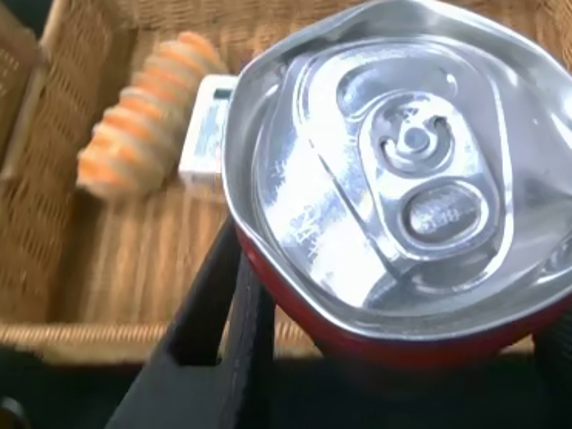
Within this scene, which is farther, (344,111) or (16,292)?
(16,292)

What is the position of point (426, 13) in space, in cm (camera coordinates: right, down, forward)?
(3.1, -4.4, 10.8)

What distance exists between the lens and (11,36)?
14.58 inches

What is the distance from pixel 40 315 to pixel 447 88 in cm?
33.9

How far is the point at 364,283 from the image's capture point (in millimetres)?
88

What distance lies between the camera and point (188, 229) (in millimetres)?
382

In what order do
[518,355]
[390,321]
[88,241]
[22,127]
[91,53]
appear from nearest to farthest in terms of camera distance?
[390,321] → [518,355] → [22,127] → [88,241] → [91,53]

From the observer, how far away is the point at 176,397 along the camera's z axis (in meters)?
0.09

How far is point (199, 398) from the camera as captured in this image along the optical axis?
3.38 inches

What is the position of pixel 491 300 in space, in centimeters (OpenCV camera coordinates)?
(3.6, 1.5, 8.4)

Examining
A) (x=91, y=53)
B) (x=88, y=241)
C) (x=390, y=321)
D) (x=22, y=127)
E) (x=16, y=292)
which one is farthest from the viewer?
(x=91, y=53)

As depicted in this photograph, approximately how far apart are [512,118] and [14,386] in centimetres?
36.9

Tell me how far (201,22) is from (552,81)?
1.367ft

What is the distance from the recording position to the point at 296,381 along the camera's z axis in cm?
31.6

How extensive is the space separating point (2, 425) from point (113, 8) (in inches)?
13.26

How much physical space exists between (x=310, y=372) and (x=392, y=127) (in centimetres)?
24.8

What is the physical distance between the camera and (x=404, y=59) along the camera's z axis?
104 mm

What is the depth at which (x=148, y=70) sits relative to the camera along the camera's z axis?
1.316ft

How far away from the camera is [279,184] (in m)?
0.10

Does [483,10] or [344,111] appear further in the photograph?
[483,10]

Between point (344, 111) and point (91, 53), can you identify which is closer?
point (344, 111)

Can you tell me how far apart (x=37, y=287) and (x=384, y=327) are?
33.5 cm

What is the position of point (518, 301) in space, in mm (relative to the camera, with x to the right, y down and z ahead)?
(41, 15, 83)
